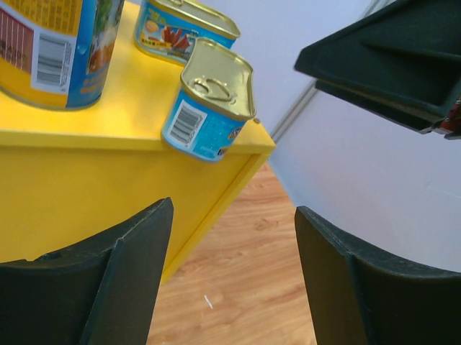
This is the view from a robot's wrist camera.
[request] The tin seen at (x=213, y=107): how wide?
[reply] 5 cm
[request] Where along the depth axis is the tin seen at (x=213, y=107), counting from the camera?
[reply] 18 cm
